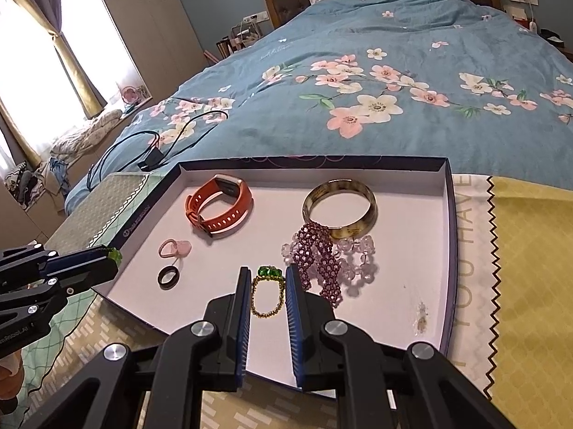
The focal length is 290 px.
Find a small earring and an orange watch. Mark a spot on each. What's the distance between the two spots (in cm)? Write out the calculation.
Small earring: pixel (181, 247), depth ≈ 25.7 cm
Orange watch: pixel (232, 187), depth ≈ 27.7 cm
Difference in the image plane ≈ 7.4 cm
Depth difference = 27.7 − 25.7 = 2.0 cm
Total distance = √(difference in the image plane² + depth difference²) = √(7.4² + 2.0²) = 7.7 cm
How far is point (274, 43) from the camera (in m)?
1.26
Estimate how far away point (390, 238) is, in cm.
19.5
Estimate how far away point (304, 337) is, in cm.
7.1
